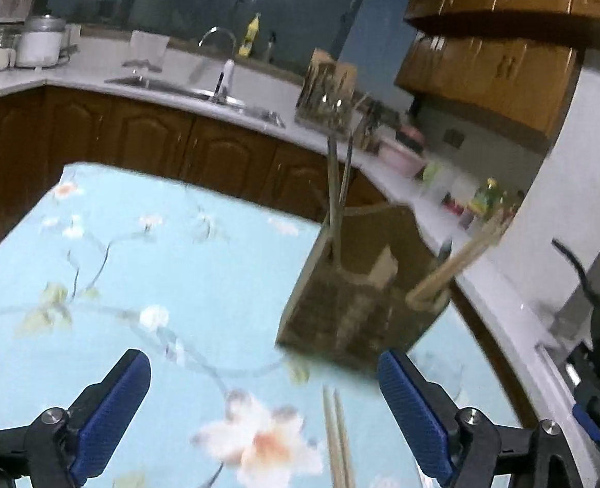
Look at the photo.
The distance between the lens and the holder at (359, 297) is 11.7 inches.
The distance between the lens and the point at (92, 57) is 50.4 inches.
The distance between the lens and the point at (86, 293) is 10.7 inches.
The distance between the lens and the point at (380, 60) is 67.8 inches.
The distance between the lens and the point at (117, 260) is 13.1 inches.
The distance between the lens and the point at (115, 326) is 10.1 inches.
